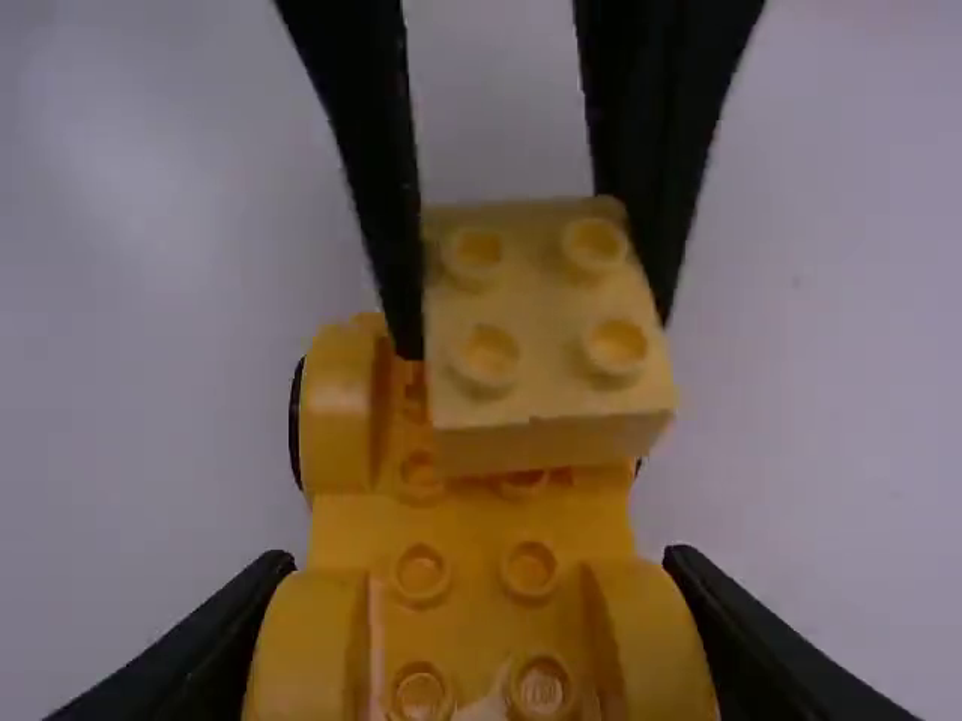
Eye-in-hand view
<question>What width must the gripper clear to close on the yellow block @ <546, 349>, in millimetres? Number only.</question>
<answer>32</answer>
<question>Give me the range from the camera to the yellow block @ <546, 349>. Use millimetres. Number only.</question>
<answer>79</answer>
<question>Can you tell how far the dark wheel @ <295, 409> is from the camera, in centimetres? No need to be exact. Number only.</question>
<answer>9</answer>
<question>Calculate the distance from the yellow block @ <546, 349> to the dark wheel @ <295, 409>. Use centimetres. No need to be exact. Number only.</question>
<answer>4</answer>
